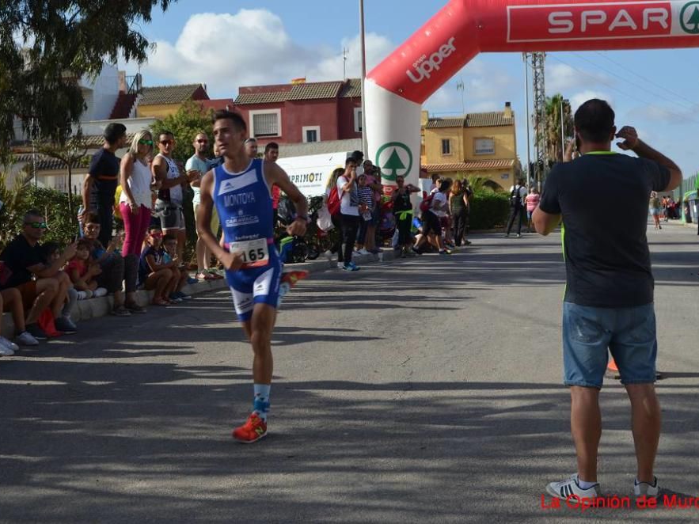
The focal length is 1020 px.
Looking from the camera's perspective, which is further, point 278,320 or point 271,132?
point 271,132

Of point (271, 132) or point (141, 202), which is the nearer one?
point (141, 202)

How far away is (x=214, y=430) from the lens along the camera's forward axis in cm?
599

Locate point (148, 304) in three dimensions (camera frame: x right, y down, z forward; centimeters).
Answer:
(-242, 51, 1225)

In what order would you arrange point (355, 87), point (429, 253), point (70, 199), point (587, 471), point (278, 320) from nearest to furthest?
point (587, 471) < point (278, 320) < point (70, 199) < point (429, 253) < point (355, 87)

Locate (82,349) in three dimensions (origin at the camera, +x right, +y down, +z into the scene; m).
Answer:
(-2.35, 0.77, 8.96)

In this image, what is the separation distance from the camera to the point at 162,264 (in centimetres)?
1225

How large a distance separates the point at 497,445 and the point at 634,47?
17.4 meters

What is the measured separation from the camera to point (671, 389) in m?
6.88

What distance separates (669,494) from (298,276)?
2.66 meters

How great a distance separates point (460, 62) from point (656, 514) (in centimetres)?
1865

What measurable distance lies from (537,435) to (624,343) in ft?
4.21

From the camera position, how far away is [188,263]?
17.5 meters

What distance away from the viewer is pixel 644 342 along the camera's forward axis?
4553mm

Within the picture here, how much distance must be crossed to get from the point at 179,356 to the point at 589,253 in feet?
15.6

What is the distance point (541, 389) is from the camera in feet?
22.7

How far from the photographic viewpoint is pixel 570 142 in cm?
498

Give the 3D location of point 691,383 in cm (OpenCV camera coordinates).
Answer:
(236, 84, 707)

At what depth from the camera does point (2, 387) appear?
24.0 ft

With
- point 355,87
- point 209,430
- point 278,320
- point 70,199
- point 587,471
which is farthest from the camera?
point 355,87

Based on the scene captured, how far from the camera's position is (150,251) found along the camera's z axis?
12159 millimetres

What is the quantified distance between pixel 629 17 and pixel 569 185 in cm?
1720

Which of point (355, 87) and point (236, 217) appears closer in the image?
point (236, 217)
